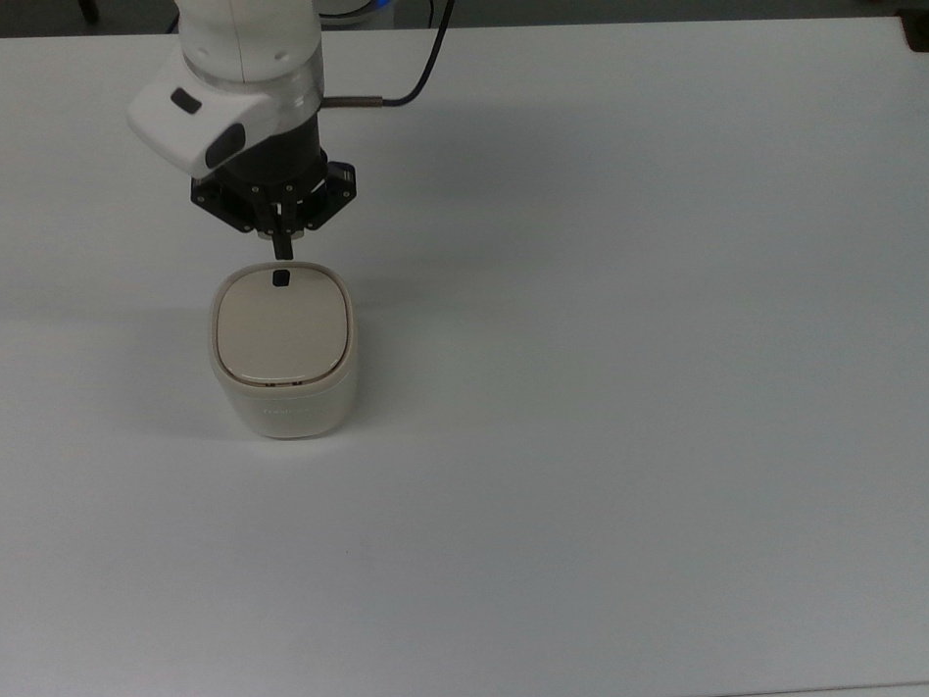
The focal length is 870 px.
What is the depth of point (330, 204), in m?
0.675
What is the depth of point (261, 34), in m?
0.499
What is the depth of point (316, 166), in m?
0.639
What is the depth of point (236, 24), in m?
0.489
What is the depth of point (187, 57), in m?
0.529
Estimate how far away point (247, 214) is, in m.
0.693
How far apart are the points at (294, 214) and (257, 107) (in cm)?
14.8
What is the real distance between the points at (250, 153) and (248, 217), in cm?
10.9
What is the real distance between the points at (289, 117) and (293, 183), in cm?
9.2
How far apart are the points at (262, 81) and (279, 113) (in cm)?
3.0
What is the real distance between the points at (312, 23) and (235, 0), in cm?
6.4
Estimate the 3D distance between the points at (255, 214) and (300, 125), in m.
0.108
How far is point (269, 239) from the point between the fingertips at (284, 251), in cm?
2.9
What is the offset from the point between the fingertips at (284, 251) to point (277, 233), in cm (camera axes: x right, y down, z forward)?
-0.1, -1.0, -3.4
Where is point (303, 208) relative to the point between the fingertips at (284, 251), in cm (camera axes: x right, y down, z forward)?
2.1, -2.9, -4.4
